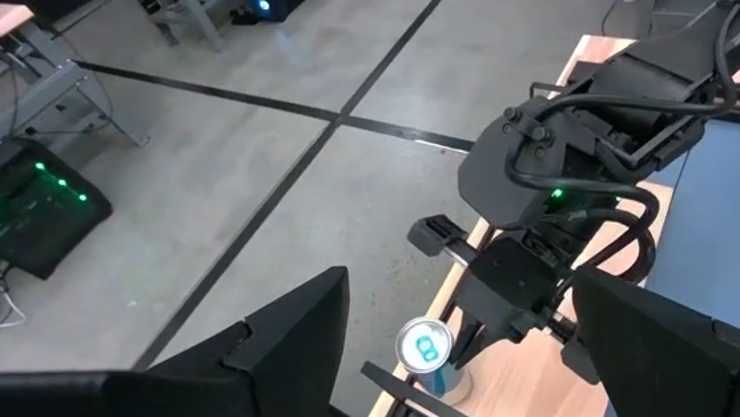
Query: the depth at the blue-and-silver can near (425, 337)?
Result: The blue-and-silver can near (425, 337) is at a depth of 15.5 inches.
Query: For a 0.8 inches opening, is the blue-and-silver can near (425, 337) narrow enough?
Result: no
